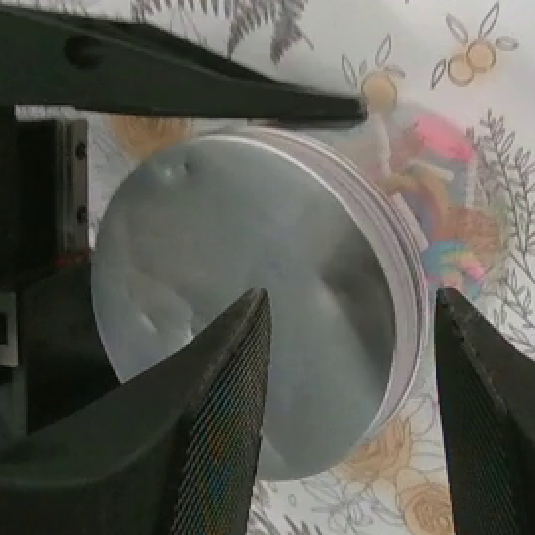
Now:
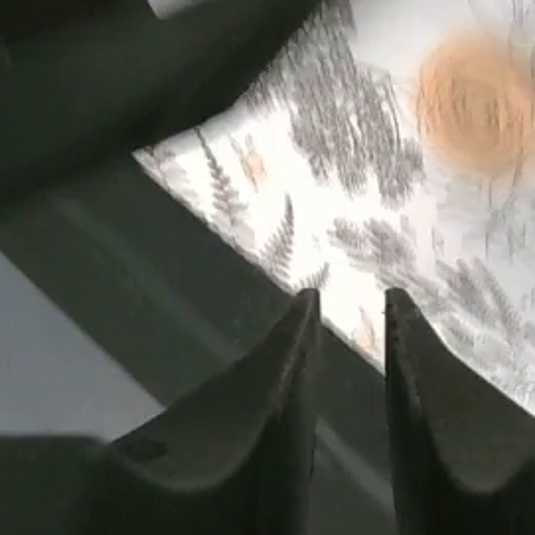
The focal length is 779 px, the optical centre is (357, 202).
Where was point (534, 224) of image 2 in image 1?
[369, 520]
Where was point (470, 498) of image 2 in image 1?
on the gripper
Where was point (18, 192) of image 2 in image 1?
moved
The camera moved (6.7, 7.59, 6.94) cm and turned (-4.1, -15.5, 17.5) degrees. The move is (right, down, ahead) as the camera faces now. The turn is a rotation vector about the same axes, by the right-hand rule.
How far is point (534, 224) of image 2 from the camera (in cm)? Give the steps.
Match in image 1: (369, 520)
Lens distortion: small
Without the rotation = (369, 520) rotated by (4.1, 15.5, -17.5) degrees = (672, 422)
Shift in y = 422 − 224 = 198 px
Pixels from centre = 422 − 202 = 220 px
Depth = (focal length × move down − pixels from centre × move ahead) ÷ shift = (779 × 7.59 − 220 × 6.94) ÷ 198 = (5912.61 − 1526.8) ÷ 198 = 4385.81 ÷ 198 = 22.2 cm
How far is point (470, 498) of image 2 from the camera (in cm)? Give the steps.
Match in image 1: it moves with the camera, so can't triangulate
Depth ≈ 5.0 cm
